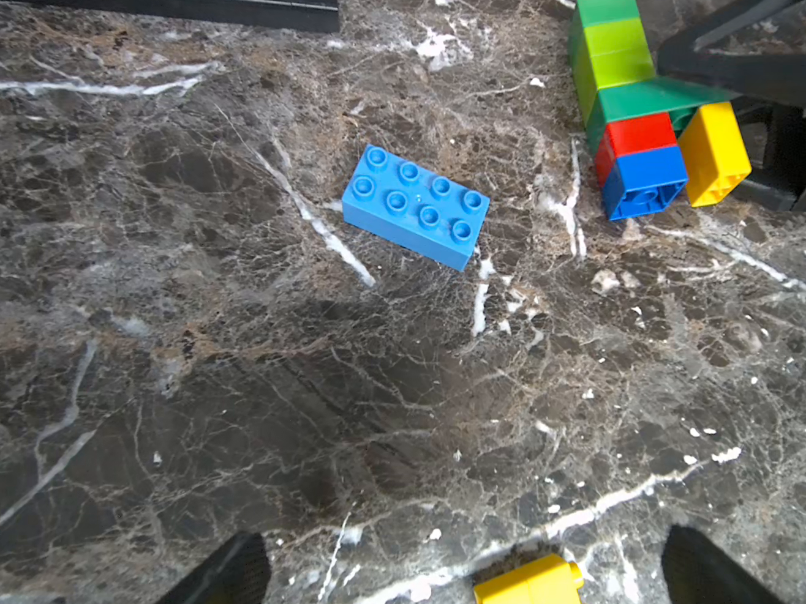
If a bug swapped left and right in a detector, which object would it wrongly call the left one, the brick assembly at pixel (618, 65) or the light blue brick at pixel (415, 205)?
the brick assembly
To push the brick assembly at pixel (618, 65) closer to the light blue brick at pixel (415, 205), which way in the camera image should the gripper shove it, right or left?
left
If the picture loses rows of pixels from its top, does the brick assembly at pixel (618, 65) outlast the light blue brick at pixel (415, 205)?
no
